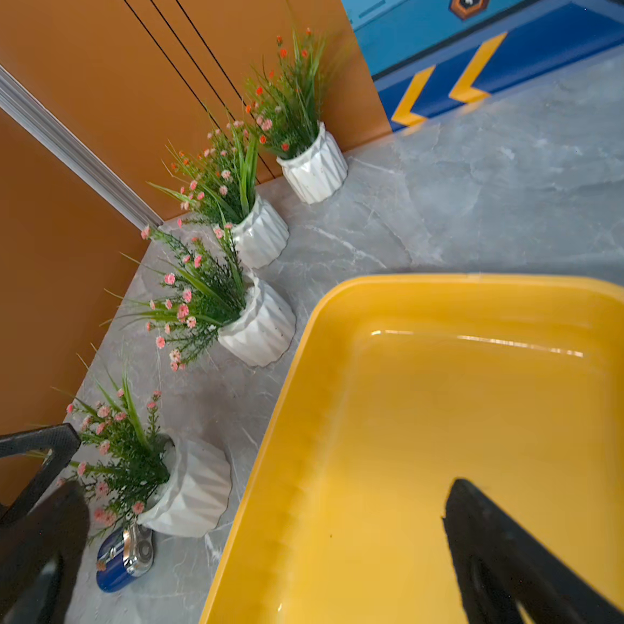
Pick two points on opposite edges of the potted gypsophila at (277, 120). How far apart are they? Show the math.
Real size ≈ 10.2 cm
Edge pixels: (250, 126), (321, 113)
Size in the image = √((321 - 250)² + (126 - 113)²) = 72 px
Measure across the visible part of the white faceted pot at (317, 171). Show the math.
Real size ≈ 8.8 cm
Edge pixels: (290, 185), (339, 148)
Size in the image = √((339 - 290)² + (185 - 148)²) = 61 px
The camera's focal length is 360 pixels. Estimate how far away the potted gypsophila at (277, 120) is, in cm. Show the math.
Distance = focal length × real size / size in the image = 360 × 10.2 / 72 = 51.0 cm
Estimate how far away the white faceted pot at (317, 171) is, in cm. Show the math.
Distance = focal length × real size / size in the image = 360 × 8.8 / 61 = 51.9 cm
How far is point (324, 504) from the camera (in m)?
0.334
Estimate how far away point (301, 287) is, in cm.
50.4
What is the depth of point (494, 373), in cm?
30.4
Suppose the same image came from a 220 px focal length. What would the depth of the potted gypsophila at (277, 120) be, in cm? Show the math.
Distance = focal length × real size / size in the image = 220 × 10.2 / 72 = 31.2 cm
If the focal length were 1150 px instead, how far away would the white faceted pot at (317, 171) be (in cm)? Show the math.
Distance = focal length × real size / size in the image = 1150 × 8.8 / 61 = 165.9 cm
